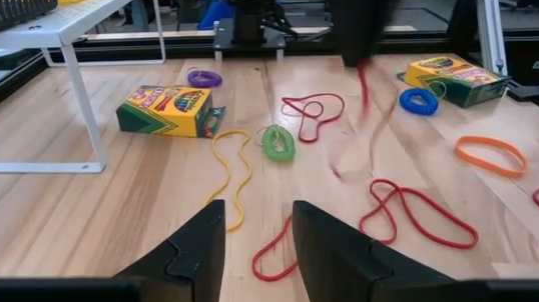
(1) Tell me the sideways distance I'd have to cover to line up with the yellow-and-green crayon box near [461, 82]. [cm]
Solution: Right: 27.6 cm.
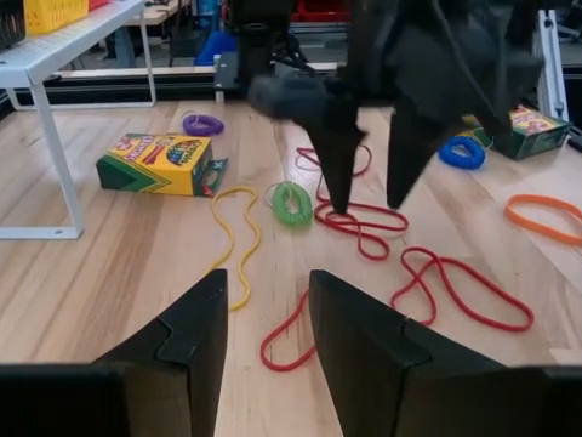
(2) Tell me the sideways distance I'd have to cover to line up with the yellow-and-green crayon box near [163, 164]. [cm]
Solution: Left: 7.8 cm.
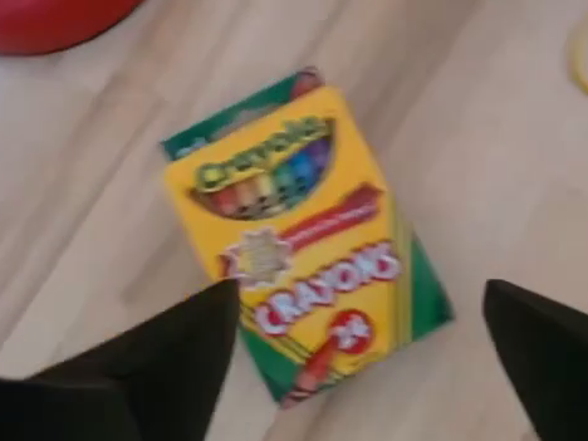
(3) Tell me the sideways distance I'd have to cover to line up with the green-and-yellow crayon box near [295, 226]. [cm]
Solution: Left: 2.1 cm.
